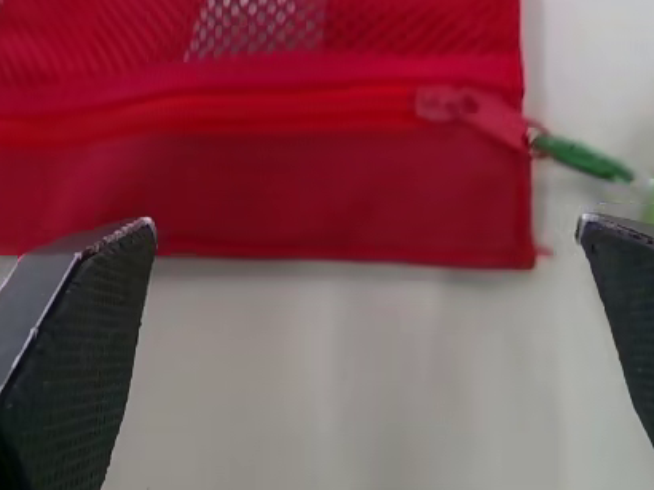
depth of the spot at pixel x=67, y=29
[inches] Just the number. 8.3
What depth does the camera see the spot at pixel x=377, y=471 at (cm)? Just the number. 13.3
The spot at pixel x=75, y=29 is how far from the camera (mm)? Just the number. 210
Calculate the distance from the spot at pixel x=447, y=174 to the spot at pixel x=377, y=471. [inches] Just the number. 2.9
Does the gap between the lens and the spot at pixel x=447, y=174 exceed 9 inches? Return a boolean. False
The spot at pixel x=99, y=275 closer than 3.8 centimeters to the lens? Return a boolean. False
